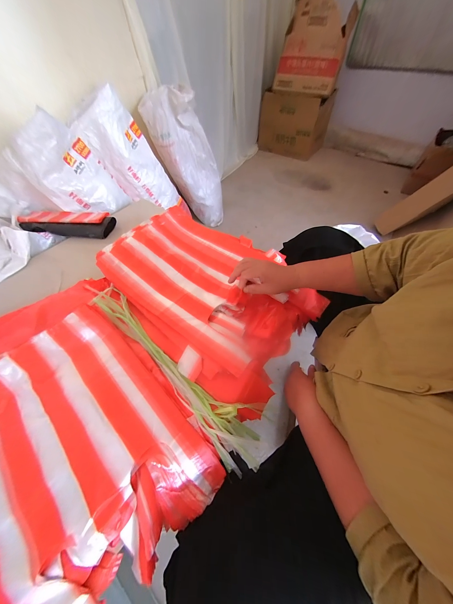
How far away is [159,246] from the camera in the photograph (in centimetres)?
54.0

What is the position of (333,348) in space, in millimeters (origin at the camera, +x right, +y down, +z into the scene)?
(230, 100, 419)

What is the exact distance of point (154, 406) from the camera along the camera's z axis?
364mm

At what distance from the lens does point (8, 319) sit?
1.620 feet

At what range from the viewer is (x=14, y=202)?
70.3 cm

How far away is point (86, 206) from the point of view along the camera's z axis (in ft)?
2.47

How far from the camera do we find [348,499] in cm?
27.5

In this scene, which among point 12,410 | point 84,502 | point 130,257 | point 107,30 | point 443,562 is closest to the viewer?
point 443,562

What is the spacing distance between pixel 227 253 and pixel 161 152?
2.956 ft

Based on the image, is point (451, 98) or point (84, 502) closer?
point (84, 502)

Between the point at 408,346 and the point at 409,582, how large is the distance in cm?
24.3

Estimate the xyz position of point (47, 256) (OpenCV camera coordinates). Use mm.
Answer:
(-645, -165, 699)

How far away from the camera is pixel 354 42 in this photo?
1.23 meters

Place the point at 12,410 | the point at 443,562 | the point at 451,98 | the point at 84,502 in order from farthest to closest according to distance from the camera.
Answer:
the point at 451,98 > the point at 12,410 > the point at 84,502 > the point at 443,562

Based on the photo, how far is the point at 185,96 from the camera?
826mm

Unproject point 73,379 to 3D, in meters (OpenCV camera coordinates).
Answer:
(-0.295, 0.150, 0.374)

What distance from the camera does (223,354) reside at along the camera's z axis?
401mm

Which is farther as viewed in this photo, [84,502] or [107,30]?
[107,30]

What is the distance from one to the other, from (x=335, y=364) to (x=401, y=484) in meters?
0.18

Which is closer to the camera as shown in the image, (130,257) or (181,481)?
(181,481)

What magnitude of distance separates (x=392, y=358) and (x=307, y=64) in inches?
75.92

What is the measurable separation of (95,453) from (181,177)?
1259mm

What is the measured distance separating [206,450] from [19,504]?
0.915 feet
